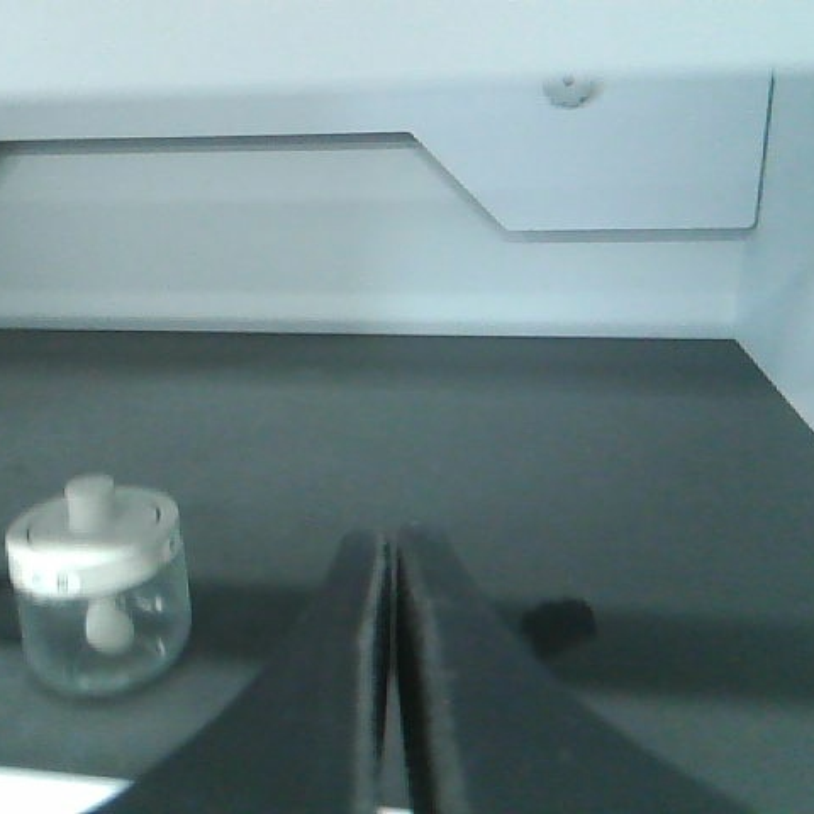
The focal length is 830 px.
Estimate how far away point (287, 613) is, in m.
0.481
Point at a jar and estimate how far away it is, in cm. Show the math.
Pixel: (99, 567)
Edge pixels: (83, 477), (116, 692)
Size in pixels = √((116 − 83)² + (692 − 477)²) = 218 px
True size ≈ 10.8 cm
Depth = focal length × true size ÷ size in pixels = 830 × 10.8 ÷ 218 = 41.1 cm
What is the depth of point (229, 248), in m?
1.028
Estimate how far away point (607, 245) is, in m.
0.948
